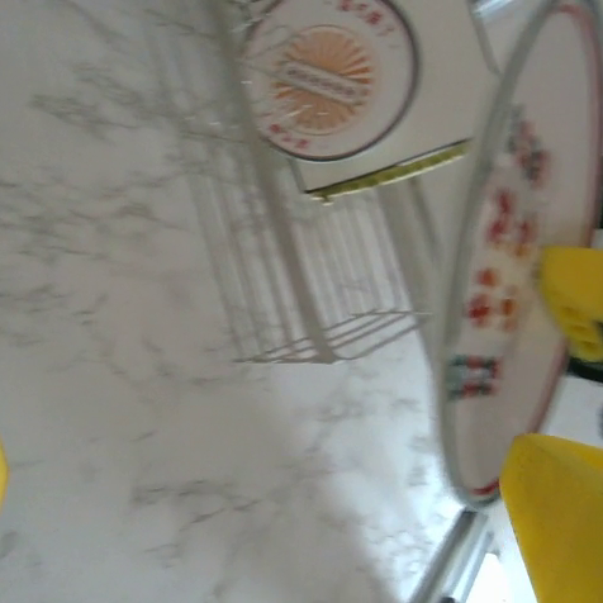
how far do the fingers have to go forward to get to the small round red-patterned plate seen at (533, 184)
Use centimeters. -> about 12.4 centimeters
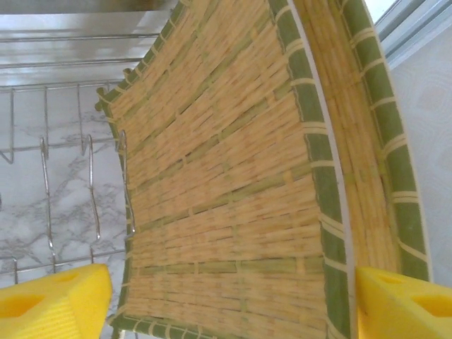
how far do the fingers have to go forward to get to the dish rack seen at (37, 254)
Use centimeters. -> about 13.4 centimeters
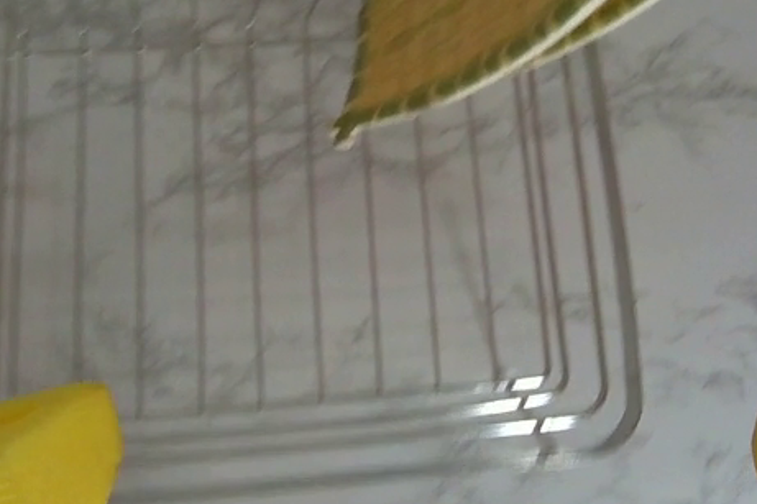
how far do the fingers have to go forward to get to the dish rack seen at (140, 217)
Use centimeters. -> about 24.6 centimeters
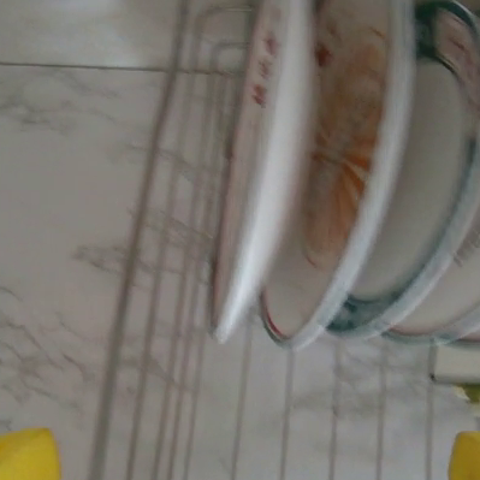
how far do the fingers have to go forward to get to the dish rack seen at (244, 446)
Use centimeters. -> about 17.3 centimeters
